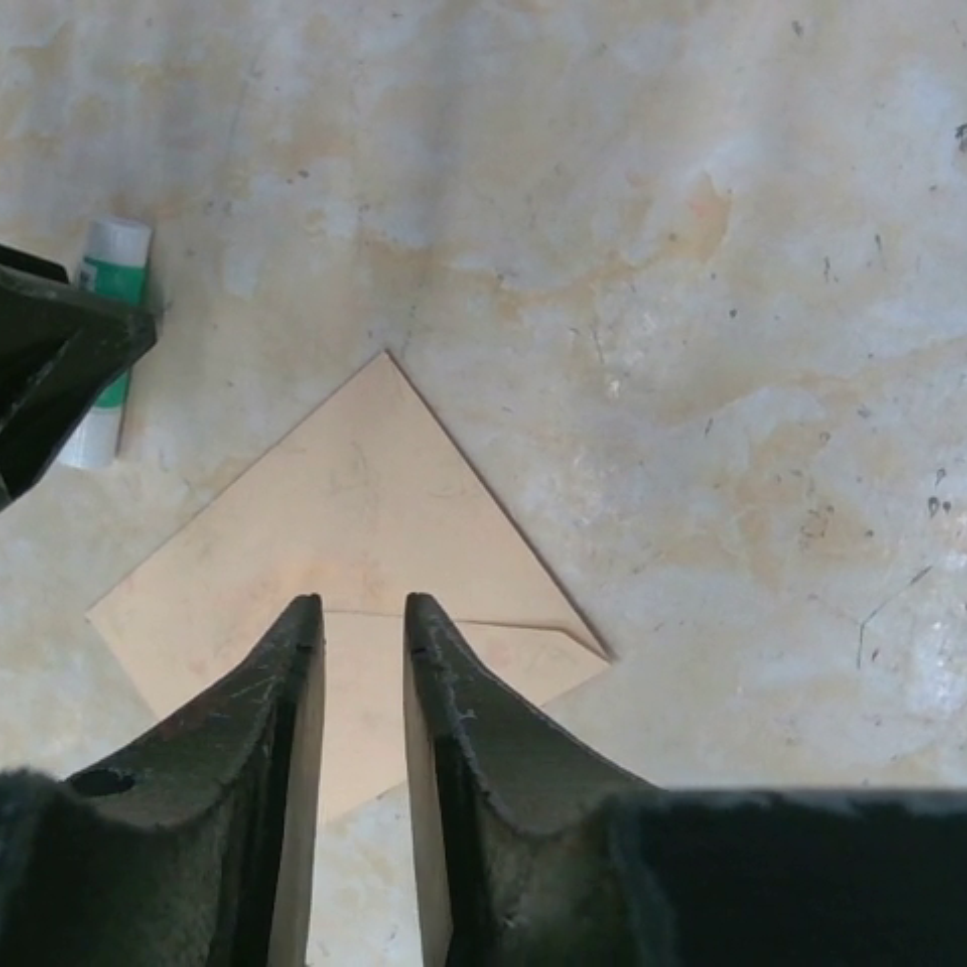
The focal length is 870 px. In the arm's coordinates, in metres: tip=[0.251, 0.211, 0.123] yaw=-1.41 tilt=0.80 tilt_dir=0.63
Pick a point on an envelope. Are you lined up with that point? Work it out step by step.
Envelope: at (359, 518)
Going straight down, the gripper lands at: (533, 499)
Gap right in the image ≈ -0.054 m
Gap up in the image ≈ -0.010 m
Image right, in the arm's axes = (cos(yaw), sin(yaw)) = (cos(-1.41), sin(-1.41)) = (0.160, -0.987)
Image up, in the arm's axes = (-sin(yaw), cos(yaw)) = (0.987, 0.160)
Move = gap right × image right + gap up × image up = -0.054 × (0.160, -0.987) + (-0.010) × (0.987, 0.160) = (-0.019, 0.052) m
Goal = tip + move = (0.251, 0.211) + (-0.019, 0.052) = (0.232, 0.263) m
Distance to move = √((-0.019)² + 0.052²) = 0.055 m
Lined up (within 0.02 m)? 0.055 ≥ 0.02, so no
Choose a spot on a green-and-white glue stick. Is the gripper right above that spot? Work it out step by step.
Green-and-white glue stick: at (117, 246)
Going straight down, the gripper lands at: (533, 499)
Gap right in the image ≈ -0.129 m
Gap up in the image ≈ 0.072 m
Image right, in the arm's axes = (cos(yaw), sin(yaw)) = (cos(-1.41), sin(-1.41)) = (0.160, -0.987)
Image up, in the arm's axes = (-sin(yaw), cos(yaw)) = (0.987, 0.160)
Move = gap right × image right + gap up × image up = -0.129 × (0.160, -0.987) + 0.072 × (0.987, 0.160) = (0.050, 0.139) m
Goal = tip + move = (0.251, 0.211) + (0.050, 0.139) = (0.301, 0.350) m
Distance to move = √(0.050² + 0.139²) = 0.148 m
Lined up (within 0.02 m)? 0.148 ≥ 0.02, so no
